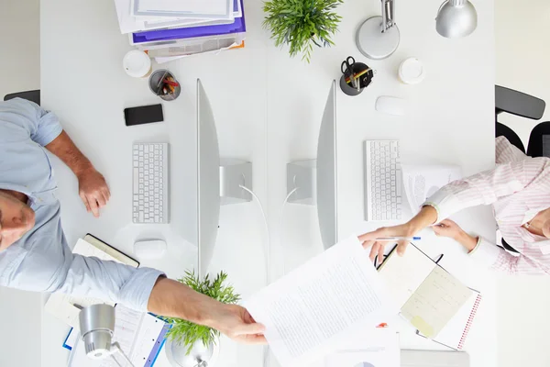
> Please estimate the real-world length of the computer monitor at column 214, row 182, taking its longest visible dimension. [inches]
I'd say 22.3 in.
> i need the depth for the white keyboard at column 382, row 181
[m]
Depth: 1.713 m.
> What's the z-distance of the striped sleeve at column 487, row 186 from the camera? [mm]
I'd say 1589 mm.
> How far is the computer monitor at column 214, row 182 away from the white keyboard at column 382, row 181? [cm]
About 56.6 cm apart.
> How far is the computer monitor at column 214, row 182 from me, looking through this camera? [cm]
The depth is 154.3 cm.
